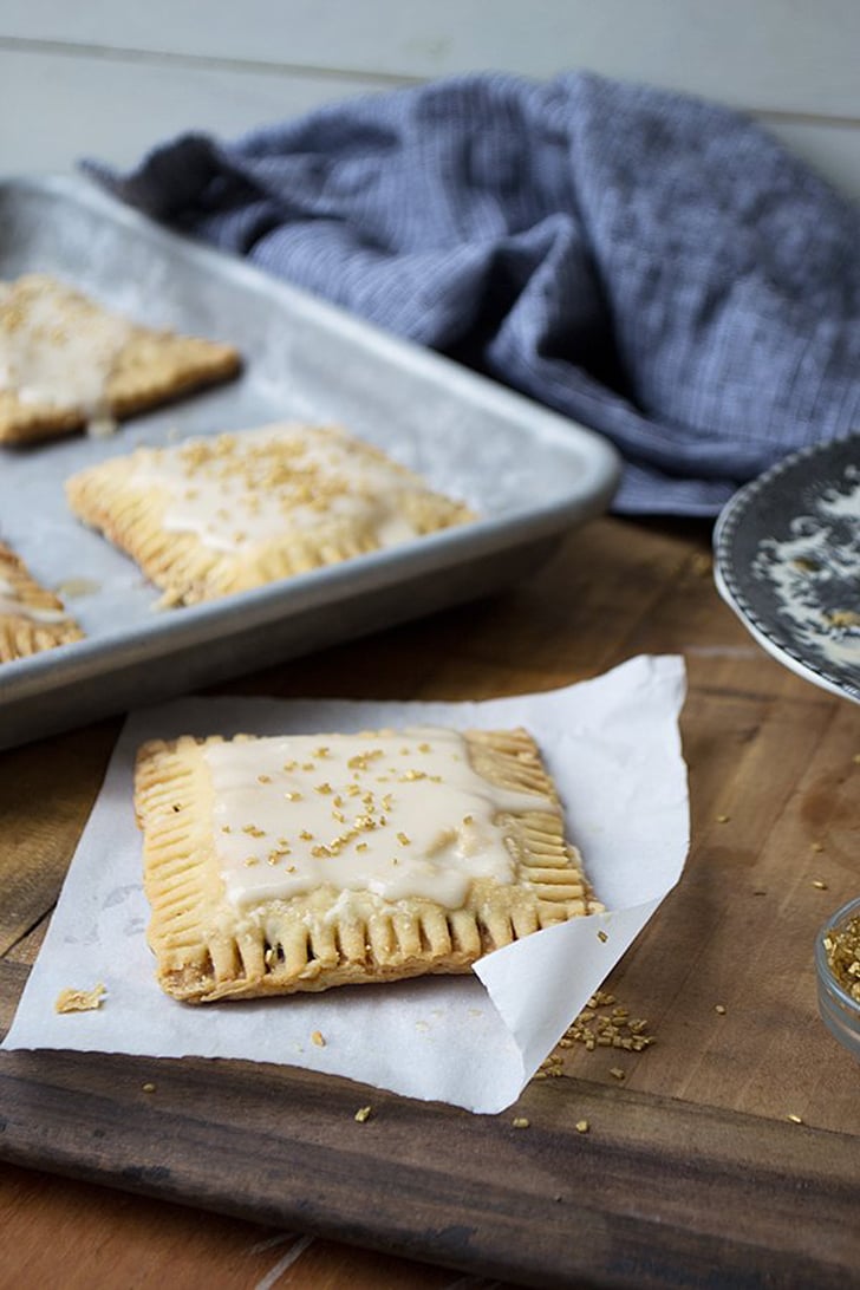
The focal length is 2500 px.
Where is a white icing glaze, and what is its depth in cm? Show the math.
Position in the image: (358, 815)
Endpoints: (214, 810), (558, 813)
Apparent size = √((558 - 214)² + (813 - 810)²) = 344 px
Physical size ≈ 9.2 cm
Distance = focal length · physical size / apparent size = 2500 · 9.2 / 344 = 66.9 cm
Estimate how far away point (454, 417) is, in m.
0.89
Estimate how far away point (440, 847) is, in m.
0.66
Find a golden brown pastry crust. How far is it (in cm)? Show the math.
Position in the image: (318, 920)
Endpoints: (151, 900), (584, 881)
Apparent size = √((584 - 151)² + (900 - 881)²) = 433 px
Physical size ≈ 11.2 cm
Distance = focal length · physical size / apparent size = 2500 · 11.2 / 433 = 64.7 cm
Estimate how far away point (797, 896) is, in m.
0.68
